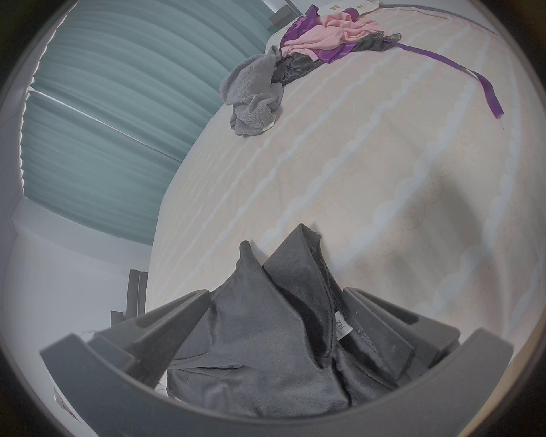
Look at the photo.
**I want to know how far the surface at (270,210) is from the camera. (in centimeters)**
Approximately 20 cm

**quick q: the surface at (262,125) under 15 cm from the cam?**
Nope

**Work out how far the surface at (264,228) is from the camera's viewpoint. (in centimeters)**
Approximately 19 cm

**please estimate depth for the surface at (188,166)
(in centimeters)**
Approximately 76 cm

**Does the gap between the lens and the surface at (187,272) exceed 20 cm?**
Yep

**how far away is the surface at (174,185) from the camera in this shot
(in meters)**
Approximately 0.90 m

